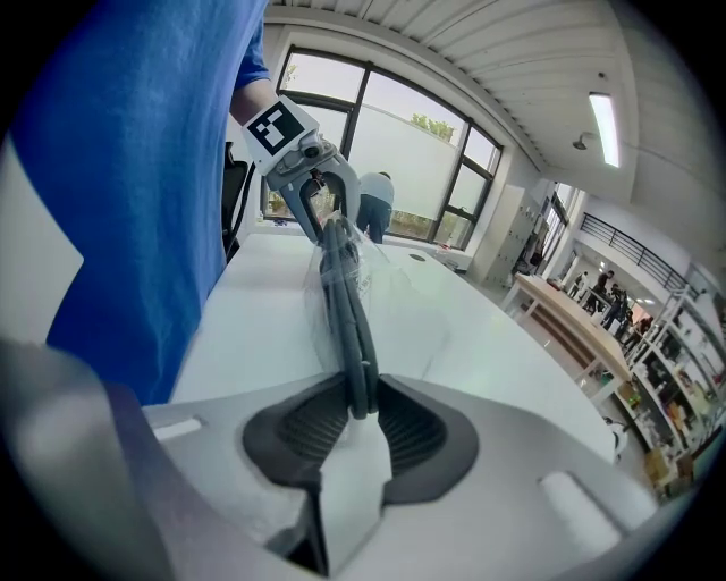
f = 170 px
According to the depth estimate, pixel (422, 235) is 276 cm from the camera.
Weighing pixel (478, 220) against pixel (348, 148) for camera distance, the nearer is pixel (348, 148).
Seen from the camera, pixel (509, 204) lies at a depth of 213 cm.
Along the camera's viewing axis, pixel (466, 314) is 32 cm out.
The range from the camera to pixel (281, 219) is 196 cm.
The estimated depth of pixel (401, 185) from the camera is 217 cm.
